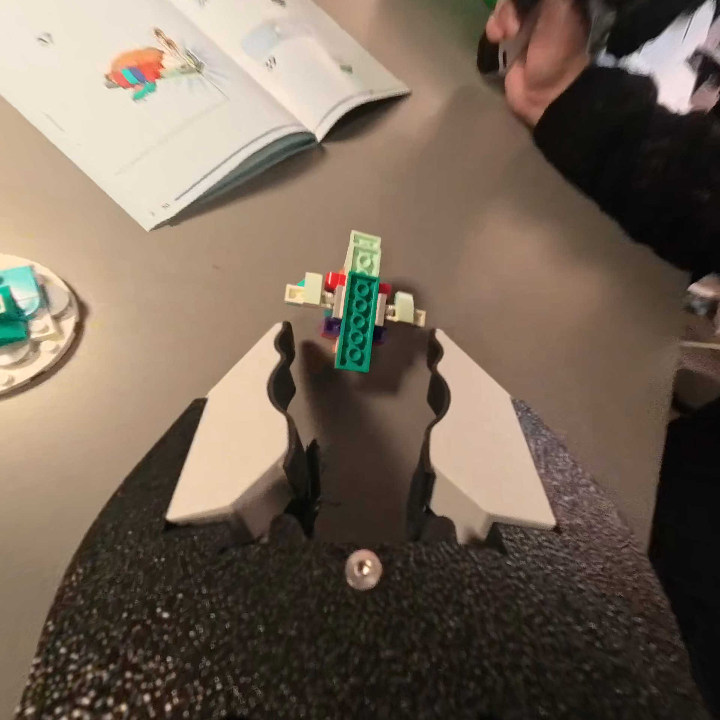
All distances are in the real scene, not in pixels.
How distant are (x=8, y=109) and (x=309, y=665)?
268mm

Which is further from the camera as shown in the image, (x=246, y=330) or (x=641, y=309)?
(x=641, y=309)

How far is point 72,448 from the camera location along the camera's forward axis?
0.393 ft

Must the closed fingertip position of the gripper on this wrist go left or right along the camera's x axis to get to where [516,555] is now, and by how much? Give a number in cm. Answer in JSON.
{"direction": "right", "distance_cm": 2.8}

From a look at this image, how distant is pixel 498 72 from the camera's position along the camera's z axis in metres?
0.29

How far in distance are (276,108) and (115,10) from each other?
102mm

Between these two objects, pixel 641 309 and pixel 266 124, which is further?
pixel 641 309

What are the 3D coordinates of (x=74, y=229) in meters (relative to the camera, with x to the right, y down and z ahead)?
(-0.138, -0.063, 0.146)

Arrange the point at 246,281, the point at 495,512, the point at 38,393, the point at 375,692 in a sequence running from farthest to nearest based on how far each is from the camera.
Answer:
1. the point at 246,281
2. the point at 38,393
3. the point at 495,512
4. the point at 375,692

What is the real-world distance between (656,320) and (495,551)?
30.7cm

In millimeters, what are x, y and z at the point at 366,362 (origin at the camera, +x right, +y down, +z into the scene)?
(3, 1, 143)

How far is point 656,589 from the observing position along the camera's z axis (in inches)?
2.01

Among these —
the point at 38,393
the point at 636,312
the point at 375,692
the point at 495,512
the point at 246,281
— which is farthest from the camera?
the point at 636,312

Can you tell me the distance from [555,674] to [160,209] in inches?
8.41

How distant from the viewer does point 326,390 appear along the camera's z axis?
0.514ft

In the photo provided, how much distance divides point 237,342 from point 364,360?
0.213 ft

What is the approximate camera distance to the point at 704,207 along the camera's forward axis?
0.26 m

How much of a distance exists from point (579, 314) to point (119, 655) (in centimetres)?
28.8

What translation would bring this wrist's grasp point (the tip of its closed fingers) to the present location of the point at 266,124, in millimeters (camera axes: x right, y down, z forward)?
(-56, -125, 28)

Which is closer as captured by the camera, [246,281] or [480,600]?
[480,600]

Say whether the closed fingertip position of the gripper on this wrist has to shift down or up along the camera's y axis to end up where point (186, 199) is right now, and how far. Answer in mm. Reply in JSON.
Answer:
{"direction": "up", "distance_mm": 70}

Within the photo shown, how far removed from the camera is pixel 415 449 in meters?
0.16

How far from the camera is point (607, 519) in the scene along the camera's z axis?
2.39 inches

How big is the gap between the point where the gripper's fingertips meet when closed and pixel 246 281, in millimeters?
68

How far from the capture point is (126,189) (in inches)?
6.20

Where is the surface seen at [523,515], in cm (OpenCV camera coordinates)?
(3.3, 3.2, 6.2)

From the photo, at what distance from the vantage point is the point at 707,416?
0.24 m
